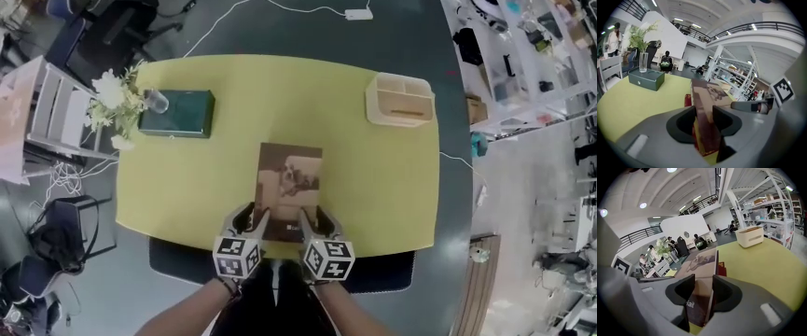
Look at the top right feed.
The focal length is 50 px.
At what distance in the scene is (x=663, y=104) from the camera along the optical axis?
19.5 centimetres

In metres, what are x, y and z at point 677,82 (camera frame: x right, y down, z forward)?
(-0.237, 0.003, 0.422)

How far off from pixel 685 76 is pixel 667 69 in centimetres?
93.6

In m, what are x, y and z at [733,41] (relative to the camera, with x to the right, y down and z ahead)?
(1.325, -1.772, 1.578)

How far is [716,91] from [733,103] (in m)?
0.090

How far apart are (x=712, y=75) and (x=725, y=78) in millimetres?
1050

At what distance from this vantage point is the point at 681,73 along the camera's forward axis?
2.577 m

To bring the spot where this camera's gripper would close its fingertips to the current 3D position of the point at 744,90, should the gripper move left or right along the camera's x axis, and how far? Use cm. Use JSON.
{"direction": "right", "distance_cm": 156.1}

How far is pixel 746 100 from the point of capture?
3848 mm

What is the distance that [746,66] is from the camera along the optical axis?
149.6cm

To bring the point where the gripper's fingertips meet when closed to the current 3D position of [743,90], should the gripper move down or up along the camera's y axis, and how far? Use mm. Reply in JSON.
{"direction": "down", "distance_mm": 257}

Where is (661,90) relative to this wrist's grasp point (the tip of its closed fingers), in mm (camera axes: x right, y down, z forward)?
(-274, 1, 149)

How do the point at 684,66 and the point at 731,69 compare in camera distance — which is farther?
the point at 684,66

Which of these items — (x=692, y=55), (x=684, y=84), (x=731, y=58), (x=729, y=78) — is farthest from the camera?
(x=692, y=55)

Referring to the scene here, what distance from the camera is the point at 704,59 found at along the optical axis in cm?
589.7

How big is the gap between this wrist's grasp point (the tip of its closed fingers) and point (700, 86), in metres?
0.096

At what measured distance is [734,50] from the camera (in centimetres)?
260.5

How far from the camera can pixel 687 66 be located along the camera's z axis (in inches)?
205.23

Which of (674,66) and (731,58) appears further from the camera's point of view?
(731,58)

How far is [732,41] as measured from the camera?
5.396 ft

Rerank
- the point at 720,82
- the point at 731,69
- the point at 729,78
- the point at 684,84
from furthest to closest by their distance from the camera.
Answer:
the point at 729,78
the point at 731,69
the point at 720,82
the point at 684,84

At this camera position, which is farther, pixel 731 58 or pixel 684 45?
pixel 731 58

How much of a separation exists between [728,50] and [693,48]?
3.699m

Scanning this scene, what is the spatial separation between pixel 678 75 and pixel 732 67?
236.3cm

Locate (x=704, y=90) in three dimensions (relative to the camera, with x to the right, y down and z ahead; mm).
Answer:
(5, 33, 184)

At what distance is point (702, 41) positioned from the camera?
13.389 feet

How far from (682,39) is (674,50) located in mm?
842
